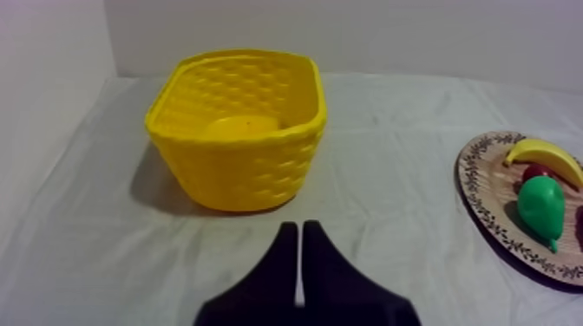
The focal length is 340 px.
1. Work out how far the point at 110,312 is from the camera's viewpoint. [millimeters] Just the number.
268
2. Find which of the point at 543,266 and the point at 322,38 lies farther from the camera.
point at 322,38
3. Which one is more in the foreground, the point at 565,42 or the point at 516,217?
point at 516,217
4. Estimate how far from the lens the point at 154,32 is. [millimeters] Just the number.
605
